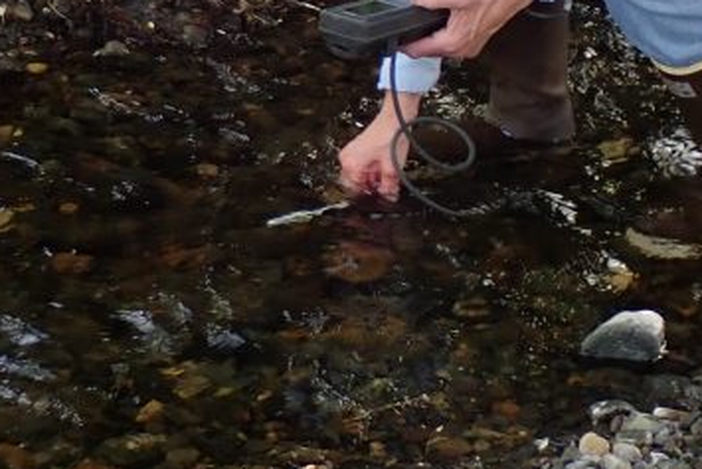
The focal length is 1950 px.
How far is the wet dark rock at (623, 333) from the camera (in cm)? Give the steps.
Edges: (581, 342), (666, 342)
Actual size ≈ 16.2 cm
Apparent size = 666 - 581 = 85 px
Depth = focal length × actual size / apparent size = 1950 × 16.2 / 85 = 371.6 cm
